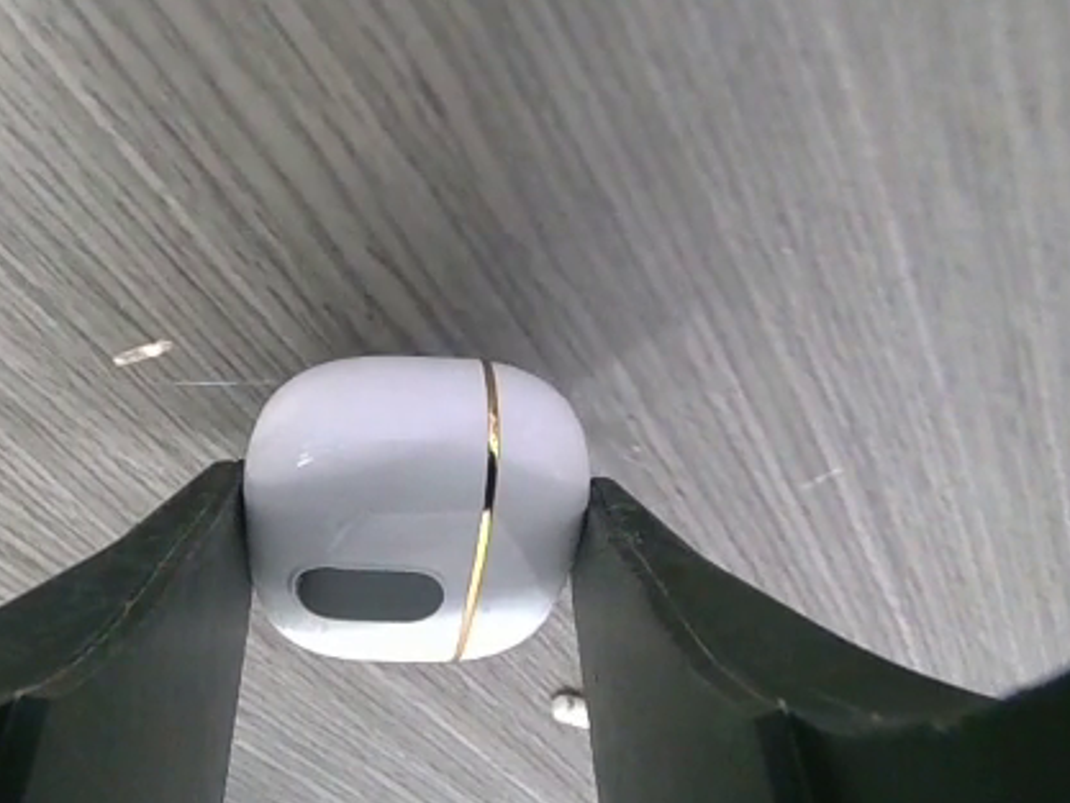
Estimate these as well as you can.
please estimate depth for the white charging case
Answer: 11.9 centimetres.
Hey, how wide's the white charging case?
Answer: 4.2 centimetres.
